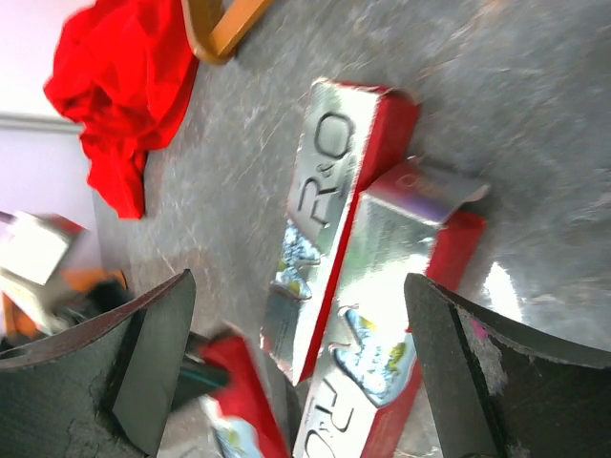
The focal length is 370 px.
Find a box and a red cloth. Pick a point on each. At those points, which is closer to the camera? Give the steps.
Box: pixel (357, 126), depth ~ 19.0 cm
Red cloth: pixel (121, 80), depth ~ 44.1 cm
Compare the depths: 19.0 < 44.1
Closer to the camera: box
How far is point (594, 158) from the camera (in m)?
0.149
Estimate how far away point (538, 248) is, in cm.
16.7
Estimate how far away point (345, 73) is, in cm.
24.3
